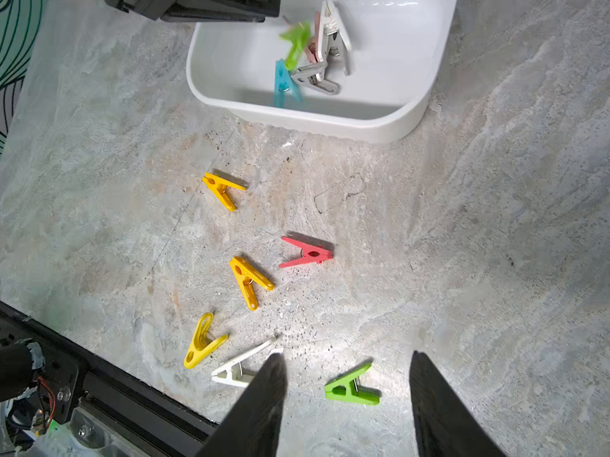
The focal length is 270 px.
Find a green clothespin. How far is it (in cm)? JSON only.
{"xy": [341, 388], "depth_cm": 24.1}
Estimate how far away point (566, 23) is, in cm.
23.0
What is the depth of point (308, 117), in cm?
21.4
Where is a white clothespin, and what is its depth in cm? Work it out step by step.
Pixel: (333, 42)
Edge pixels: (317, 36), (349, 38)
Size in the image = sqrt((349 - 317)^2 + (38 - 36)^2) = 32 px
True size: about 3.3 cm
Distance from the camera = focal length * true size / size in the image = 270 * 3.3 / 32 = 27.8 cm
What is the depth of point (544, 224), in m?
0.21
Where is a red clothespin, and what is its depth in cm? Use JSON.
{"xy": [312, 254], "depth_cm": 26.0}
